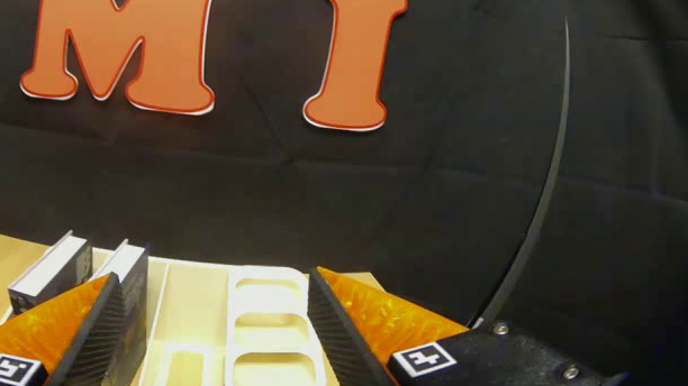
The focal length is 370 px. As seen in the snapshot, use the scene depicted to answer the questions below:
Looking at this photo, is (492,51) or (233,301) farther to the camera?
(492,51)

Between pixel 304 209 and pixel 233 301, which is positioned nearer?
pixel 233 301

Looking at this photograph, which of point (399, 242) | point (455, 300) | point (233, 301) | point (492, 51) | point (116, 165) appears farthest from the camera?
point (455, 300)

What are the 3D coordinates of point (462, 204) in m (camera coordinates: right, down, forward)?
(0.271, 0.039, 0.786)

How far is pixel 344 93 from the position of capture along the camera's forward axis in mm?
583

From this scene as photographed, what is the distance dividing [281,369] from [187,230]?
40.8cm

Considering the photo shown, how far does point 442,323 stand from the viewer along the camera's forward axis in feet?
0.38

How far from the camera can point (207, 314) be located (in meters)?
0.47

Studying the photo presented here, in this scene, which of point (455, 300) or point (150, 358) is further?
point (455, 300)

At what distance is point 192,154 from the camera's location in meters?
0.56

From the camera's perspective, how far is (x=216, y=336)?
1.592 ft

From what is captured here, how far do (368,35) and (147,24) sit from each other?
36.1cm

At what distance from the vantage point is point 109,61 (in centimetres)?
43.5

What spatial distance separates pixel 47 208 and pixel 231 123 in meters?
0.43

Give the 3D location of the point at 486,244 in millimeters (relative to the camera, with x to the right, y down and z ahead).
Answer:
(374, 156, 870)

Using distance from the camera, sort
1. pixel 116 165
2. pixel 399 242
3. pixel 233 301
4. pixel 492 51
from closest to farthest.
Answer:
1. pixel 233 301
2. pixel 116 165
3. pixel 492 51
4. pixel 399 242

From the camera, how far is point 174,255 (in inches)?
26.20

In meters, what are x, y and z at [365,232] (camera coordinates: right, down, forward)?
(0.048, 0.092, 0.744)

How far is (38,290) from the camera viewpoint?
0.691ft

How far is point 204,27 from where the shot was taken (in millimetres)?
460

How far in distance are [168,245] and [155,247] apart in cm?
2.8

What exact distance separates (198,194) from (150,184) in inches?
3.53

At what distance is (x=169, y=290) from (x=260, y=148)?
298 mm
